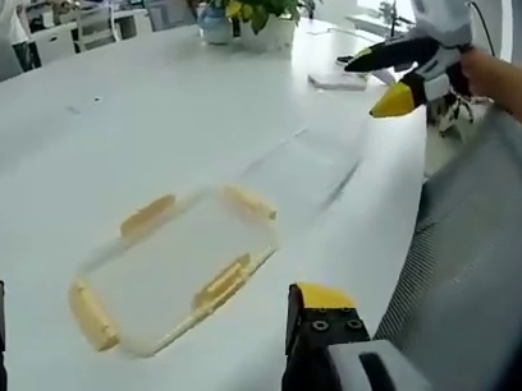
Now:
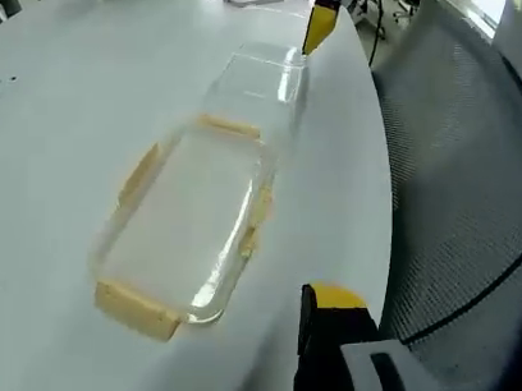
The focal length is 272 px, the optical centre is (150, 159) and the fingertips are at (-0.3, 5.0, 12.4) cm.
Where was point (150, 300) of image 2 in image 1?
[103, 314]
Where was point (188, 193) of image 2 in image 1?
[183, 246]
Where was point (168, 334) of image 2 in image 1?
[102, 345]
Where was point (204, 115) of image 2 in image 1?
[229, 187]
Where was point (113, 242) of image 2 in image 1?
[104, 260]
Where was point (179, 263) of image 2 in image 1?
[144, 297]
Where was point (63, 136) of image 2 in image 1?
[113, 163]
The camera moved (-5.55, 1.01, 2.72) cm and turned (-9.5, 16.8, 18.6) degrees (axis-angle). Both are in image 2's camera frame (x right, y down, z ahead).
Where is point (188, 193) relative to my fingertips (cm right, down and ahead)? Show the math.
In image 1: (183, 246)
Lens distortion: small
Without the rotation = (183, 246) rotated by (9.5, -16.8, -18.6) degrees = (122, 197)
Parallax in x = 122 - 188 = -66 px
Pixels from centre = 122 - 150 = -28 px
Depth = (focal length × move right - pixels from centre × move ahead) / parallax = (272 × (-5.55) - (-28) × 2.72) / (-66) = (-1509.6 - (-76.16)) / (-66) = -1433.44 / (-66) = 21.7 cm
Right of the camera = (x - centre x) × depth / focal length = (188 - 150) × 21.7 / 272 = 3.0 cm
Down from the camera = (y - centre y) × depth / focal length = (193 - 159) × 21.7 / 272 = 2.7 cm
From the fingertips = (right, down, depth) - fingertips = (3.0, 2.7, 21.7) - (-0.3, 5.0, 12.4) = (3.3, -2.3, 9.3) cm
Between the fingers? no
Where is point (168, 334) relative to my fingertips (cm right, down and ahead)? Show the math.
In image 1: (102, 345)
Lens distortion: significant, but it mostly cancels in the depth
Without the rotation = (102, 345) rotated by (9.5, -16.8, -18.6) degrees = (79, 312)
Parallax in x = 79 - 168 = -89 px
Pixels from centre = 79 - 150 = -71 px
Depth = (focal length × move right - pixels from centre × move ahead) / parallax = (272 × (-5.55) - (-71) × 2.72) / (-89) = (-1509.6 - (-193.12)) / (-89) = -1316.48 / (-89) = 14.8 cm
Right of the camera ≈ 1.1 cm
Down from the camera ≈ 11.2 cm
From the fingertips = (right, down, depth) - fingertips = (1.1, 11.2, 14.8) - (-0.3, 5.0, 12.4) = (1.4, 6.2, 2.4) cm
Between the fingers? no
